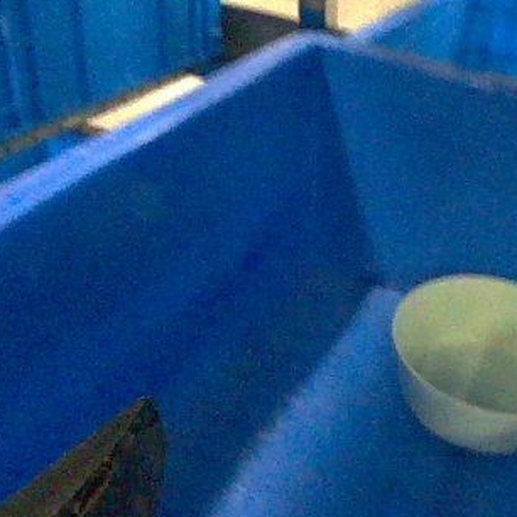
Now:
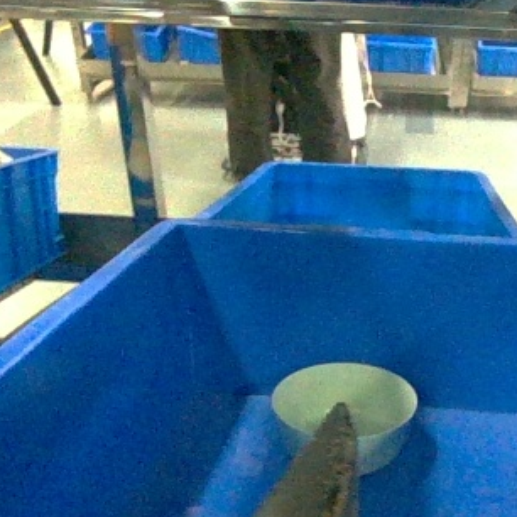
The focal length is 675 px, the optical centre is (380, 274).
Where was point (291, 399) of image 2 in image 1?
[422, 319]
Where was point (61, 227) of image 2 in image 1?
[221, 19]
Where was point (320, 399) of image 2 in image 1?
[461, 328]
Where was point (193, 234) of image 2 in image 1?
[334, 61]
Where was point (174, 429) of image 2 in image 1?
[270, 314]
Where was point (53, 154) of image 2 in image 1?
out of view
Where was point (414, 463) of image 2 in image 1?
out of view
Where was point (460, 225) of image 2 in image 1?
out of view
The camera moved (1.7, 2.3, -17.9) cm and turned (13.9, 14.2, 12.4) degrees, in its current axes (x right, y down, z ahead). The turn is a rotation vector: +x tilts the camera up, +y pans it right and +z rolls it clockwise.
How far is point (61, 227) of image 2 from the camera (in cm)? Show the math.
In image 1: (221, 19)
Lens distortion: small
With the camera's turn undone = (221, 19) rotated by (-13.9, -14.2, -12.4) degrees = (7, 237)
Disparity in x = 7 - 61 = -54 px
Pixels from centre = 7 - 380 = -373 px
Depth = (focal length * move right - pixels from centre * move ahead) / disparity = (675 * 1.7 - (-373) * (-17.9)) / (-54) = (1147.5 - 6676.7) / (-54) = -5529.2 / (-54) = 102.4 cm
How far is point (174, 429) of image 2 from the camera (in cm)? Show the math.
In image 1: (270, 314)
Lens distortion: small
With the camera's turn undone = (270, 314) rotated by (-13.9, -14.2, -12.4) degrees = (109, 539)
Disparity in y = 539 - 429 = 110 px
Pixels from centre = 539 - 274 = 265 px
Depth = (focal length * move down - pixels from centre * move ahead) / disparity = (675 * 2.3 - 265 * (-17.9)) / 110 = (1552.5 - (-4743.5)) / 110 = 6296 / 110 = 57.2 cm
